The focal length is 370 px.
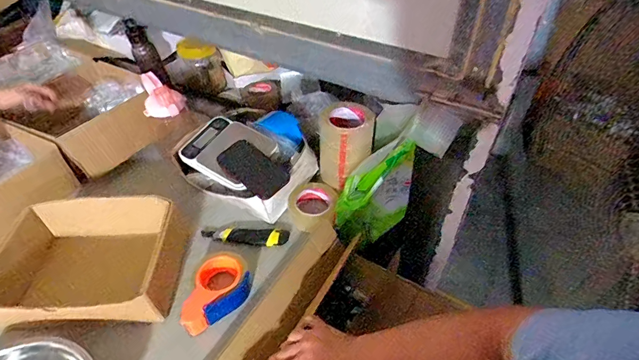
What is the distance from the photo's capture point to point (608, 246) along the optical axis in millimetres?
600

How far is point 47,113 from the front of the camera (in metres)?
0.974

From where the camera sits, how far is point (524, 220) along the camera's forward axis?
74.4cm

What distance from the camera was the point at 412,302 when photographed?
0.770m

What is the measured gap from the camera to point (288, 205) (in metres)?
0.812

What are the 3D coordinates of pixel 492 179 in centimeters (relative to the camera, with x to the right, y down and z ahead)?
(32.6, -0.1, 70.2)

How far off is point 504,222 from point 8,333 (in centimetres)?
93.1

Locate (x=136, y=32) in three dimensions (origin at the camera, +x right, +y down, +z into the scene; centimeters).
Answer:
(-52.6, -42.5, 107.4)

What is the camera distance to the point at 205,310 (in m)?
0.650

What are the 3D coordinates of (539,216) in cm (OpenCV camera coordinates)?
(42.4, 7.0, 71.8)

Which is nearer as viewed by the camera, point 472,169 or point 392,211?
point 472,169

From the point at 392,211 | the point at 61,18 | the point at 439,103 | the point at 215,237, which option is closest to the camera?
the point at 439,103

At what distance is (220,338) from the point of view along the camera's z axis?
25.78 inches

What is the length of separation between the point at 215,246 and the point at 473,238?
56.7cm

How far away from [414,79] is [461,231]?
38.5 centimetres

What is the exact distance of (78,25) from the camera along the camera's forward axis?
4.227 ft

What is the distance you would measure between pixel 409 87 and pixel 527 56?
0.195m

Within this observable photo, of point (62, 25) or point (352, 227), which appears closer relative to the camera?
point (352, 227)

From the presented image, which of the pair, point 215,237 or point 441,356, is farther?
point 215,237

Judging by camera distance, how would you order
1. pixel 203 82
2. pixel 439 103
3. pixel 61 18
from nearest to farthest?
1. pixel 439 103
2. pixel 203 82
3. pixel 61 18

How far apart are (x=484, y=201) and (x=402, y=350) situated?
38.1cm

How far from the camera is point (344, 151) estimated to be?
0.777 m

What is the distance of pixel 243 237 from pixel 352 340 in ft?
1.123
